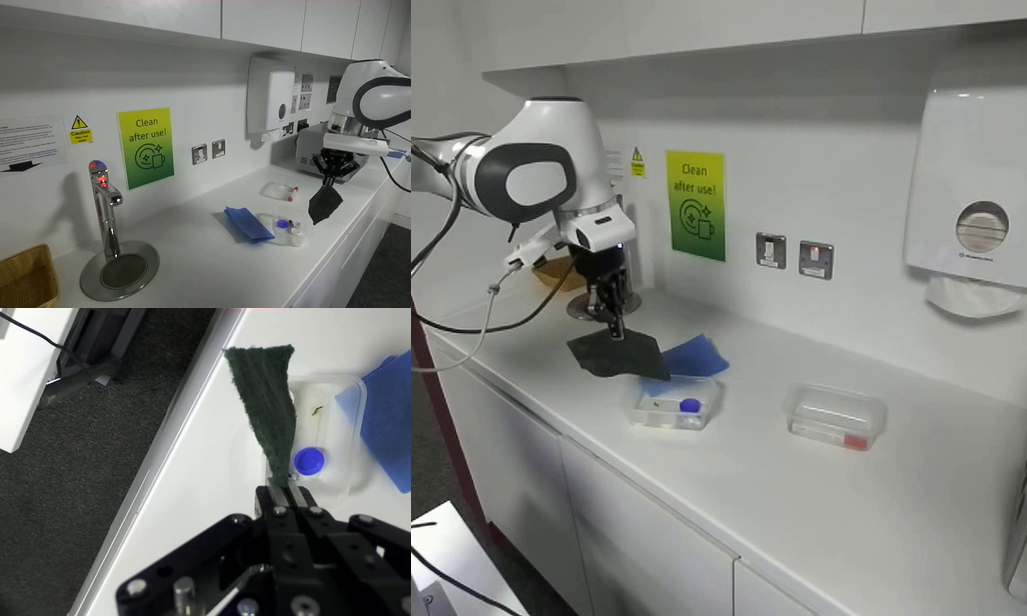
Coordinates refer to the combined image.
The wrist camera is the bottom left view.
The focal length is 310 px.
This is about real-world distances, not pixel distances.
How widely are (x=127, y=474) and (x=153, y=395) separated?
39.0cm

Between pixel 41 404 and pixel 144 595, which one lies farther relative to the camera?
pixel 41 404

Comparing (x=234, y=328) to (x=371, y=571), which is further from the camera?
(x=234, y=328)

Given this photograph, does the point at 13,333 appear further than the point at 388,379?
Yes

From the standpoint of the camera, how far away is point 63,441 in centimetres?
138.6

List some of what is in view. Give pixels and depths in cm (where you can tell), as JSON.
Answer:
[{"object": "clear plastic container", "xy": [331, 436]}, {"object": "round glossy blue cap", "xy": [309, 461], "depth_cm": 42.2}, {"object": "grey towel", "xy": [267, 398]}]

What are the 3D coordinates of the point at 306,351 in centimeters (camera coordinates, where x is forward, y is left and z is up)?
(36.5, -12.0, 13.2)

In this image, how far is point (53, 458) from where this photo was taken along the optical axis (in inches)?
55.75

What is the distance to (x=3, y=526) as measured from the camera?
155.0cm

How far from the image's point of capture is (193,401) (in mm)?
420

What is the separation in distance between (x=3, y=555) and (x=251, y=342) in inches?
68.67

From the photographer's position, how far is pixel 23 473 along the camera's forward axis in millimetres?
1442

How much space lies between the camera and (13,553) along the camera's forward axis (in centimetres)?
162.1

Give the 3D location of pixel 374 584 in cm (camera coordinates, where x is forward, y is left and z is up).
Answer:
(7.6, -4.3, -3.1)

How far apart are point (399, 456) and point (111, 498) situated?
131.9 centimetres

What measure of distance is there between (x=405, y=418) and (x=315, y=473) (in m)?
0.133

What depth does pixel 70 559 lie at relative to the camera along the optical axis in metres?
1.648

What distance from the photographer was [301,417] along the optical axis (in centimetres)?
39.9
